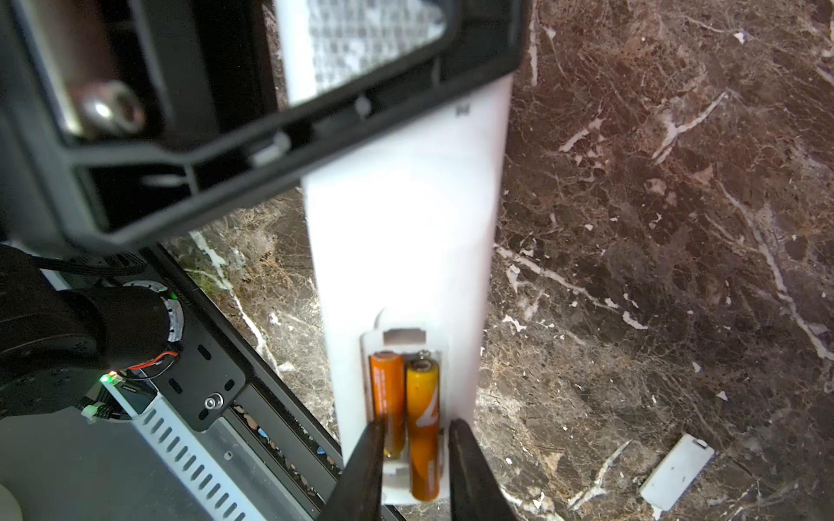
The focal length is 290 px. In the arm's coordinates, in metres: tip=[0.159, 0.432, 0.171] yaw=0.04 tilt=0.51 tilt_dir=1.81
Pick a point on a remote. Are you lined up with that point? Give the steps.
Remote: pixel (407, 226)
Going straight down, the gripper lands at: (410, 436)
Gap right in the image: about 0.002 m
Gap up in the image: about 0.059 m
Image right, in the arm's axes = (cos(yaw), sin(yaw)) = (cos(0.04), sin(0.04)) = (0.999, 0.040)
Image up, in the arm's axes = (-sin(yaw), cos(yaw)) = (-0.040, 0.999)
Move = gap right * image right + gap up * image up = 0.002 * (0.999, 0.040) + 0.059 * (-0.040, 0.999) = (0.000, 0.059) m
Target = tip + move = (0.159, 0.432) + (0.000, 0.059) = (0.159, 0.491) m
Length of the move = sqrt(0.000^2 + 0.059^2) = 0.059 m
Lined up (within 0.02 m)? 0.059 >= 0.02, so no
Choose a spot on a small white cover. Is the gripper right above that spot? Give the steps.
Small white cover: pixel (676, 469)
Going straight down, the gripper lands at: (410, 436)
Gap right in the image: about 0.190 m
Gap up in the image: about -0.092 m
Image right, in the arm's axes = (cos(yaw), sin(yaw)) = (cos(0.04), sin(0.04)) = (0.999, 0.040)
Image up, in the arm's axes = (-sin(yaw), cos(yaw)) = (-0.040, 0.999)
Move = gap right * image right + gap up * image up = 0.190 * (0.999, 0.040) + (-0.092) * (-0.040, 0.999) = (0.193, -0.084) m
Target = tip + move = (0.159, 0.432) + (0.193, -0.084) = (0.352, 0.348) m
Length of the move = sqrt(0.193^2 + (-0.084)^2) = 0.210 m
Lined up (within 0.02 m)? 0.210 >= 0.02, so no
